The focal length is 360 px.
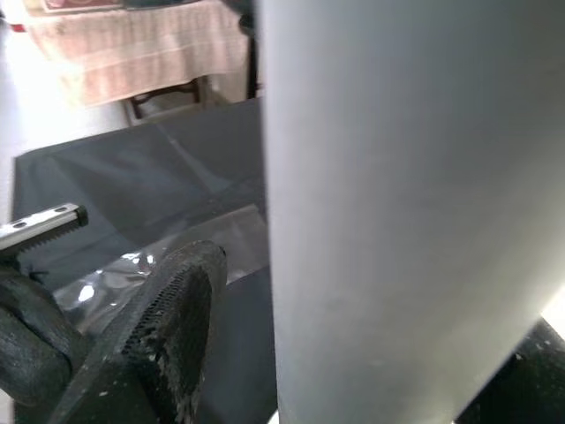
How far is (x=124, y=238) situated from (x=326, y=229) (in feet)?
0.893

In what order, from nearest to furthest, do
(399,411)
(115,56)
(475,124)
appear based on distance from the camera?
(475,124), (399,411), (115,56)

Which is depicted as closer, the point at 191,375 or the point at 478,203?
the point at 478,203

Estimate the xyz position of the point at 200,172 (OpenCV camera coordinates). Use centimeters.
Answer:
(-8.0, -3.4, 34.9)

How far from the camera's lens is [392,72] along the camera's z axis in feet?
0.130

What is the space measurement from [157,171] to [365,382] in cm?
32.6

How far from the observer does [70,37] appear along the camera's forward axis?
0.714m

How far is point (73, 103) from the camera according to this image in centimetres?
76.6

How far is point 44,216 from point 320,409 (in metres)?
0.185

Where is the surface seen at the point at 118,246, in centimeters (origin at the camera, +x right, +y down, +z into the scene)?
(-12.9, 3.1, 28.0)

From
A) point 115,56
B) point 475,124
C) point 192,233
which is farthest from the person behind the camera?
point 115,56

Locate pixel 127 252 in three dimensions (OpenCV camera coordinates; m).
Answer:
(-0.120, 0.035, 0.276)

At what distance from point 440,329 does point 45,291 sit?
192 mm

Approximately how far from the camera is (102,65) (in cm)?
77.0

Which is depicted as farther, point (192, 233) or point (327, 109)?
point (192, 233)

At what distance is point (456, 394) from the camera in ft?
0.206

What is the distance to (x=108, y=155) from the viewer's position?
36.6 centimetres

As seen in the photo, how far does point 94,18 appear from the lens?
2.388ft

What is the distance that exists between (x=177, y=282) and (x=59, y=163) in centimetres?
34.8

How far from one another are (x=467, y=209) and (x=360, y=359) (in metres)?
0.031

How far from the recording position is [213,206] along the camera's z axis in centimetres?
31.4

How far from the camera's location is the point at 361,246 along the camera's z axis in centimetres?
5.0

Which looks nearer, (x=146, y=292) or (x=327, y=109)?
(x=327, y=109)
